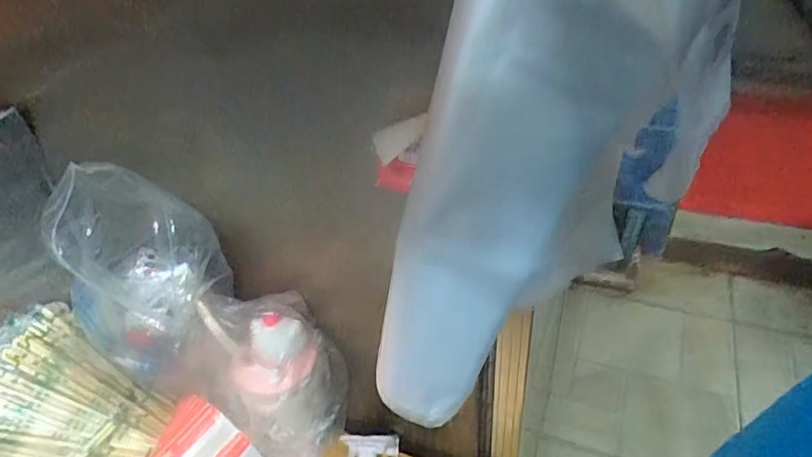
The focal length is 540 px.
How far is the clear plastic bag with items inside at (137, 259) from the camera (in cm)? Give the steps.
Edge pixels: (50, 195), (190, 322)
Actual size: about 19.2 cm
Size in pixels = sqrt((190 - 50)^2 + (322 - 195)^2) = 189 px
Distance from the camera = focal length * actual size / size in pixels = 540 * 19.2 / 189 = 54.9 cm
